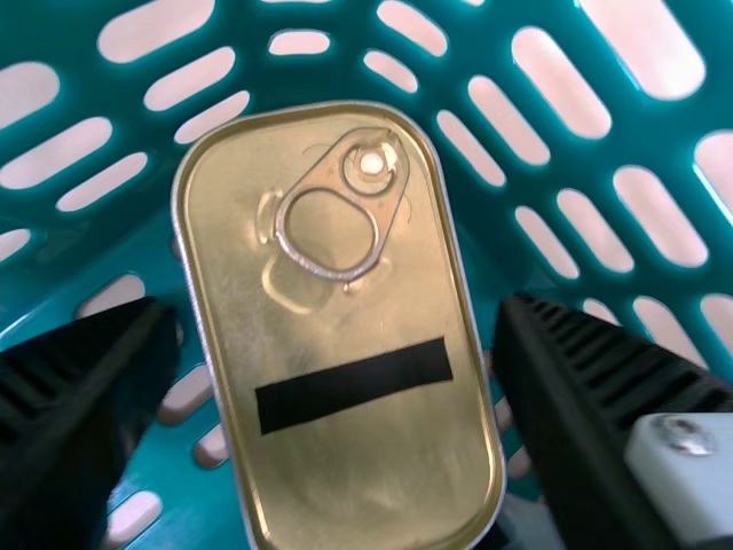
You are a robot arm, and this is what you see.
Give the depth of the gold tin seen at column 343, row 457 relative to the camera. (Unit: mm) 96 mm
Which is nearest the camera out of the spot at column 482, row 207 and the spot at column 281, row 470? the spot at column 281, row 470
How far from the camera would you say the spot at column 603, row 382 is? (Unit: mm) 81 mm
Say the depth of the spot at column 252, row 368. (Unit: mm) 94 mm
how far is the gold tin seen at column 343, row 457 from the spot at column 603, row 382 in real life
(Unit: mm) 54 mm
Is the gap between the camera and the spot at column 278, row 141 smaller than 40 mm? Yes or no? no
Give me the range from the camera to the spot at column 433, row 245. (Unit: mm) 100 mm
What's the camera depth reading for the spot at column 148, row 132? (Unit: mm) 100 mm
